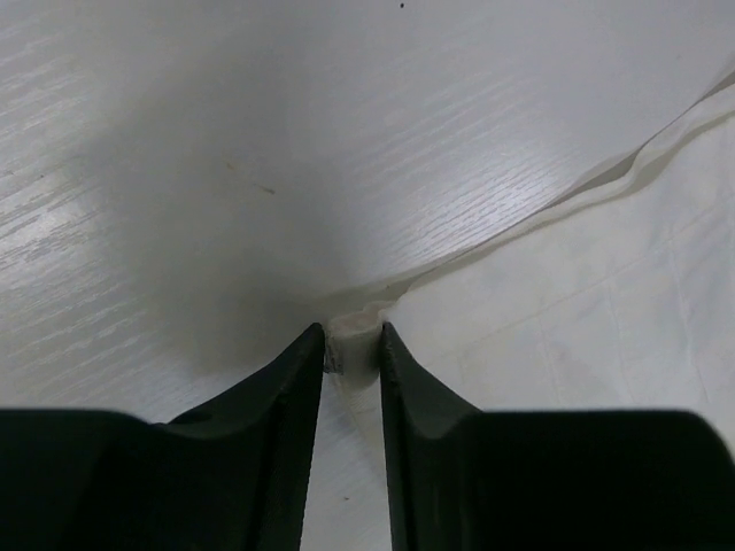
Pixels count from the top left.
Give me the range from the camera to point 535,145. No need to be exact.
157mm.
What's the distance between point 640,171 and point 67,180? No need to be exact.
197mm.
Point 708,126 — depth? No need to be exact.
185mm.
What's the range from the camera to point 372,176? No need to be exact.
139mm.
